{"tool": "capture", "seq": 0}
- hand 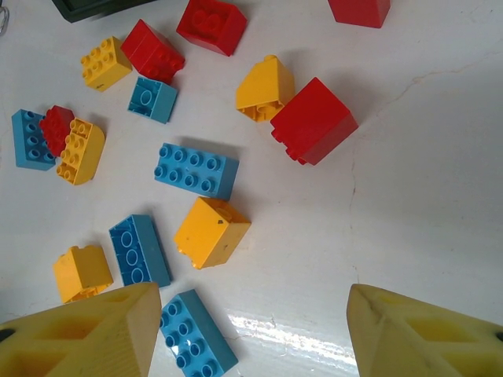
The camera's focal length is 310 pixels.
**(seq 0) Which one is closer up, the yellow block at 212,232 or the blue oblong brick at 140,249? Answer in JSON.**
{"answer": "yellow block"}

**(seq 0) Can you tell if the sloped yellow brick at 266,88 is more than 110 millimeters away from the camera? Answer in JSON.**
{"answer": true}

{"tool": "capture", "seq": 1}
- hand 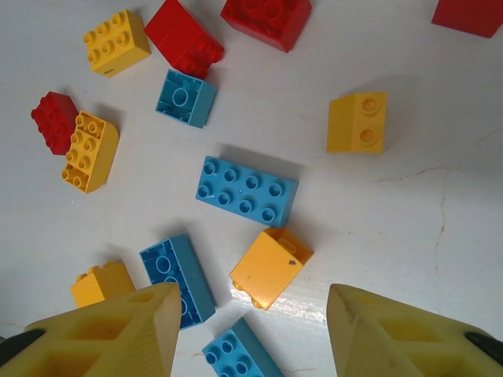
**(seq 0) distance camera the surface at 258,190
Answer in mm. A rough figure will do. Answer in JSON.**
{"answer_mm": 228}

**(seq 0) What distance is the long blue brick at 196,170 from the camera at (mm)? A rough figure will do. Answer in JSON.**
{"answer_mm": 232}

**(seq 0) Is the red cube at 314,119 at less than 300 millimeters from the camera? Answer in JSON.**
{"answer": true}

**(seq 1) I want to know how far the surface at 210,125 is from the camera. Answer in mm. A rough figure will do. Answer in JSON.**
{"answer_mm": 232}

